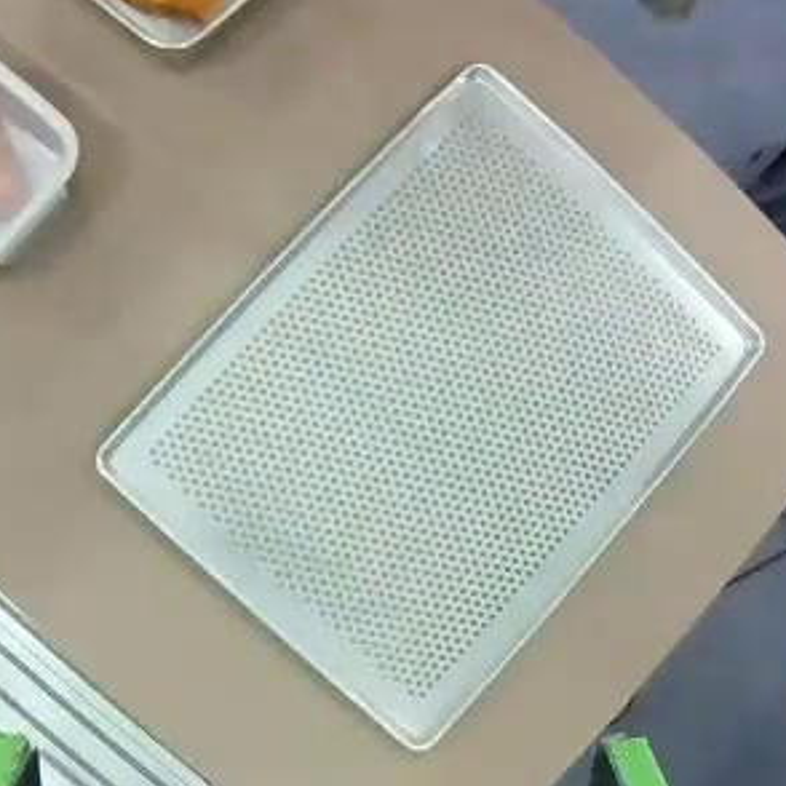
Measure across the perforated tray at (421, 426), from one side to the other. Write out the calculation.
Physical size ≈ 30.8 cm
Edge pixels: (281, 256), (601, 552)
Apparent size = √((601 − 281)² + (552 − 256)²) = 436 px
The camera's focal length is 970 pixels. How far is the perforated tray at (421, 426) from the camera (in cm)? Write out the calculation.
Distance = focal length × physical size / apparent size = 970 × 30.8 / 436 = 68.5 cm
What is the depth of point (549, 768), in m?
0.68
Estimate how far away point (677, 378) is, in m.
0.68
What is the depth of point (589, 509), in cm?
67.4
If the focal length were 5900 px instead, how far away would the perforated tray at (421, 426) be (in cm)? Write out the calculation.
Distance = focal length × physical size / apparent size = 5900 × 30.8 / 436 = 416.8 cm
